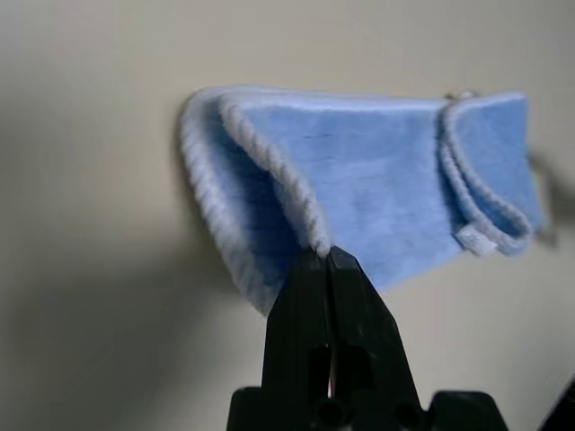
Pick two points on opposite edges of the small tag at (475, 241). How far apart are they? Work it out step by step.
Physical span ≈ 2.5 cm
Edge pixels: (461, 230), (490, 253)
Span in pixels = √((490 - 461)² + (253 - 230)²) = 37 px
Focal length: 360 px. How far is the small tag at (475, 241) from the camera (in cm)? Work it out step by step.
Depth = focal length × physical span / span in pixels = 360 × 2.5 / 37 = 24.3 cm
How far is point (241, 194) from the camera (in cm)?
14.1
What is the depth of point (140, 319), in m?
0.14
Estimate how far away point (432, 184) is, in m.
0.23
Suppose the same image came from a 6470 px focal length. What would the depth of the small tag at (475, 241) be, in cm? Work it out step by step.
Depth = focal length × physical span / span in pixels = 6470 × 2.5 / 37 = 437.2 cm
